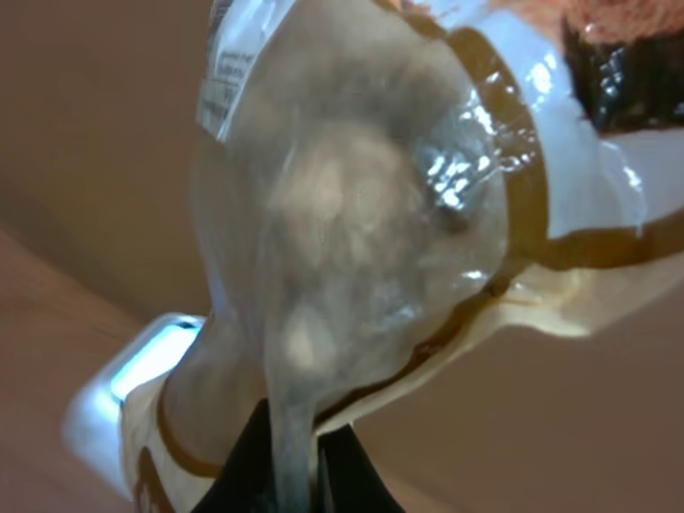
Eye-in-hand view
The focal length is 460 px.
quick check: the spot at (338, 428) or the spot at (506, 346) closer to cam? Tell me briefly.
Going with the spot at (338, 428).
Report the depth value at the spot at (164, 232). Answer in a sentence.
I'd estimate 42 cm.
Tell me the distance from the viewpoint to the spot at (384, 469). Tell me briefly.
47 cm from the camera.
